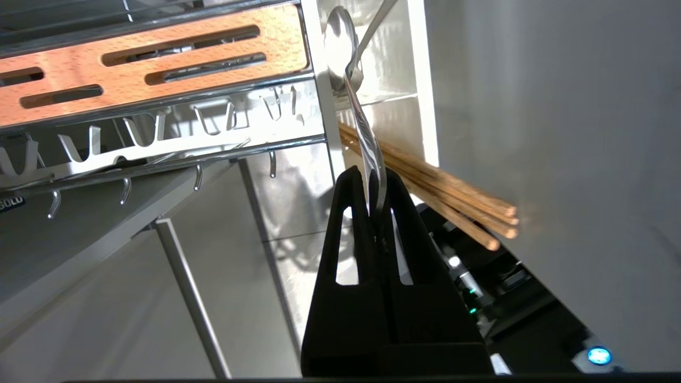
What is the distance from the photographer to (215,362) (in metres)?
0.547

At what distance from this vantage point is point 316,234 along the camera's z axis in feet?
3.220

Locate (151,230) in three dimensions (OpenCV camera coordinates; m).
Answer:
(-0.254, 0.045, 0.463)

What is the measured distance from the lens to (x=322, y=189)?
0.938m

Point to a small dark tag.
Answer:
(10, 202)

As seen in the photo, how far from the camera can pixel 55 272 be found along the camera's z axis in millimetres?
317

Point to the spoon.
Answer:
[357,115]

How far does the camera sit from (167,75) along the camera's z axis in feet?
0.932

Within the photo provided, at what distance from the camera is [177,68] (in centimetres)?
28.3

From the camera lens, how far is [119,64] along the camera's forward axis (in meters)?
0.282

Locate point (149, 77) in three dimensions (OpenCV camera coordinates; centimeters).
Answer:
(-15.8, -9.9, 28.4)

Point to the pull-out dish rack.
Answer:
(160, 154)

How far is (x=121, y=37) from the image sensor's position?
27.3 cm
